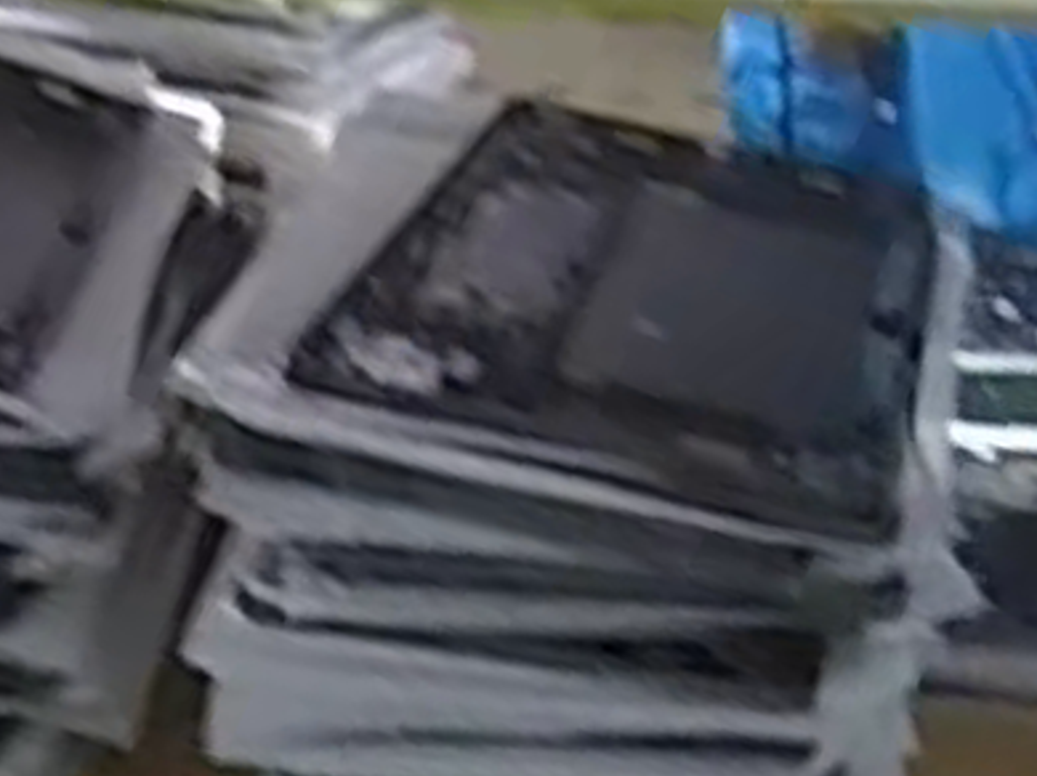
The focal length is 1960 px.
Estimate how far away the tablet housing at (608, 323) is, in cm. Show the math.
Edges: (286, 359), (894, 514)
Physical size ≈ 20.7 cm
Size in pixels = √((894 − 286)² + (514 − 359)²) = 627 px
Depth = focal length × physical size ÷ size in pixels = 1960 × 20.7 ÷ 627 = 64.7 cm
